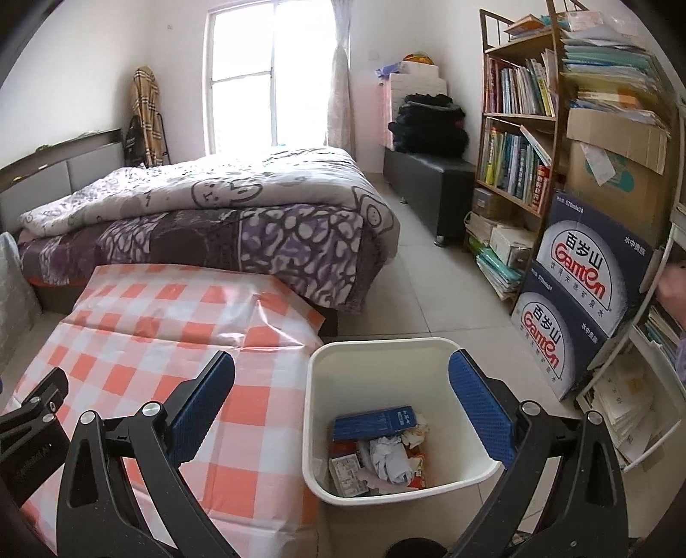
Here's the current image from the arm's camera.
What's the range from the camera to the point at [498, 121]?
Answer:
Estimated at 0.801 m.
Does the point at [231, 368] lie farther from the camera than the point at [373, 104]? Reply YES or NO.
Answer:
NO
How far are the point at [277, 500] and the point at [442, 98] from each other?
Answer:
2.146 m
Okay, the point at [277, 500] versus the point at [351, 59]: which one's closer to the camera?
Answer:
The point at [277, 500] is closest.
